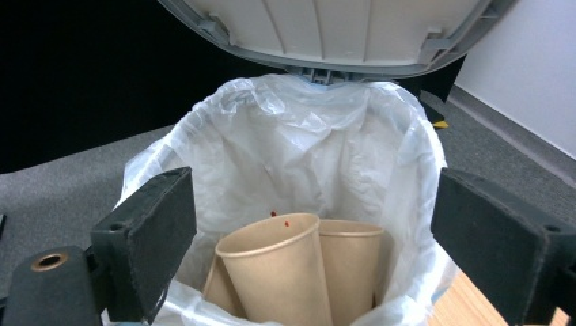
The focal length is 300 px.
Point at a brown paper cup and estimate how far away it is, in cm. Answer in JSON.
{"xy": [271, 251], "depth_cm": 17.3}
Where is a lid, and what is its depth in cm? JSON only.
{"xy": [378, 40], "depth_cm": 19.8}
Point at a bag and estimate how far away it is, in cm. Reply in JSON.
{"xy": [292, 146], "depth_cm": 28.2}
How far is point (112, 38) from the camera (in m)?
1.07
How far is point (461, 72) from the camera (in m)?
1.53
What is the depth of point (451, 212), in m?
0.09
